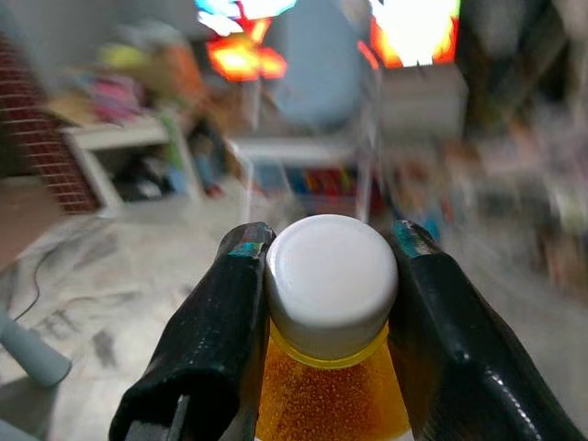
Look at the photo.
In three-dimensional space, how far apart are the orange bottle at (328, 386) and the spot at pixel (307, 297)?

roughly 2.9 cm

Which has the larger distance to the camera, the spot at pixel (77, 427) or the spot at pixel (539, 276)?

the spot at pixel (539, 276)

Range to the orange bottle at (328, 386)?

roughly 8.6 cm

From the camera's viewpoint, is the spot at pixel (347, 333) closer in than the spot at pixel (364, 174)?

yes

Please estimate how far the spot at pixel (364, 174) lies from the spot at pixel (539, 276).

roughly 56.5 cm

